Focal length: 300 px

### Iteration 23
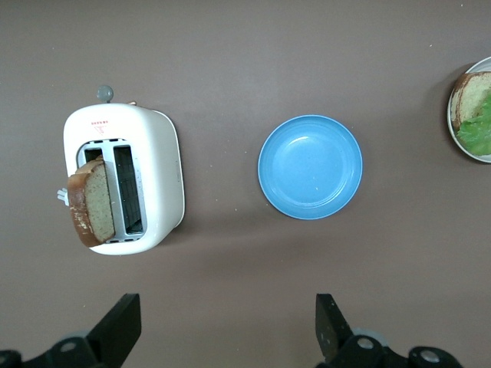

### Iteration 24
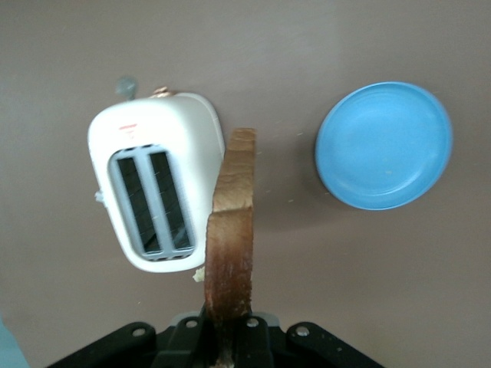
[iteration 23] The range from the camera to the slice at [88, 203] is 36.5 centimetres.
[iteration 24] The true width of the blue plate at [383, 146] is 20.4 centimetres.
